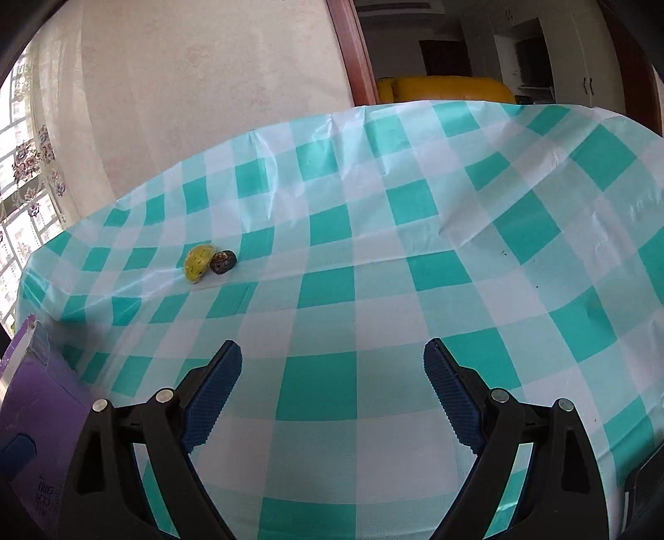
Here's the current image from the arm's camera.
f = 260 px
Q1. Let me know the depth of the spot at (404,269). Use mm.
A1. Close to 258 millimeters.

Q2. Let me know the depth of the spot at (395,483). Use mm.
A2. Close to 106 millimeters.

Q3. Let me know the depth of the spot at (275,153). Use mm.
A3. Close to 363 millimeters.

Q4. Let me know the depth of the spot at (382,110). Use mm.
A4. Close to 318 millimeters.

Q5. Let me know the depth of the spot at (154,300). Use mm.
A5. Close to 332 millimeters.

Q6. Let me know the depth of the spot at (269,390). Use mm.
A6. Close to 179 millimeters.

